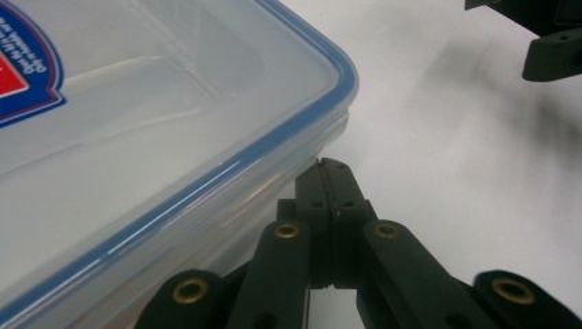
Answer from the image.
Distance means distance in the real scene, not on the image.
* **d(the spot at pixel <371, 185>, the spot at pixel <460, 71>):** 162 mm.
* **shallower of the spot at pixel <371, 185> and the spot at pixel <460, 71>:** The spot at pixel <371, 185>.
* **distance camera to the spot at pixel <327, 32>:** 236 mm.
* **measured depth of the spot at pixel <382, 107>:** 205 mm.
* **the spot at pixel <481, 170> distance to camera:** 197 mm.
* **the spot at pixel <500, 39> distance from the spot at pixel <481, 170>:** 192 mm.
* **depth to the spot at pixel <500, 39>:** 303 mm.
